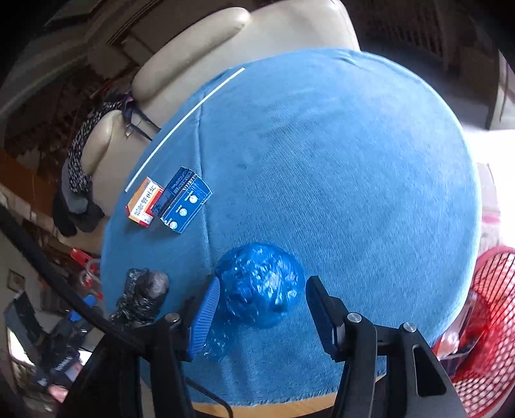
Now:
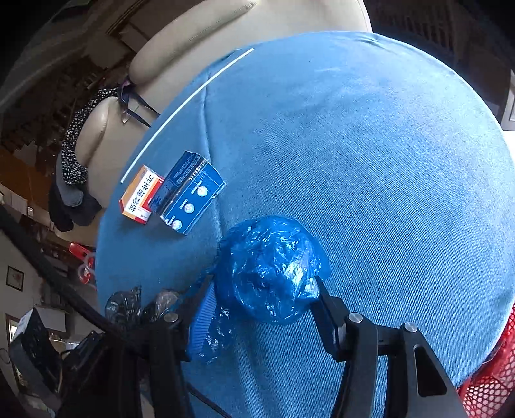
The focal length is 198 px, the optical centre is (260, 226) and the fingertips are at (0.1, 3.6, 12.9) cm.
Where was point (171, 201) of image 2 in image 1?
[169, 206]
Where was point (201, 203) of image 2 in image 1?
[192, 208]
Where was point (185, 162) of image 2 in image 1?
[181, 176]
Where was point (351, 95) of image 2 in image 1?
[315, 114]
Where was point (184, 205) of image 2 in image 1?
[179, 209]
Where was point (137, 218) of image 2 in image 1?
[141, 222]
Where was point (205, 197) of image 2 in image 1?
[195, 204]
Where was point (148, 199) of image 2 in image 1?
[151, 206]
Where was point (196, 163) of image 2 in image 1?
[189, 176]
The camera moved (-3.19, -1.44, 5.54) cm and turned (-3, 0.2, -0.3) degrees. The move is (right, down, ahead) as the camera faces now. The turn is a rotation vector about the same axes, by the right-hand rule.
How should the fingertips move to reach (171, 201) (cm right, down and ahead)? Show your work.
Same point in image 1: (169, 206)
Lens distortion: small
Without the rotation = (169, 206) rotated by (3, -0.2, 0.3) degrees = (168, 195)
Disparity in y = 195 - 201 = -6 px, too small to triangulate
Depth by eye: about 20.5 cm
Right of the camera: about -10.1 cm
Down from the camera: about -2.8 cm
Offset = (right, down, depth) - fingertips = (-10.1, -2.8, 20.5) - (0.1, 3.6, 12.9) = (-10.2, -6.4, 7.6) cm
Between the fingers? no
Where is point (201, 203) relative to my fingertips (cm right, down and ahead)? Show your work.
Same point in image 1: (192, 208)
Lens distortion: too large to triangulate
Depth by eye: about 22.0 cm
Right of the camera: about -6.9 cm
Down from the camera: about -2.7 cm
Offset = (right, down, depth) - fingertips = (-6.9, -2.7, 22.0) - (0.1, 3.6, 12.9) = (-7.0, -6.3, 9.1) cm
Between the fingers? no
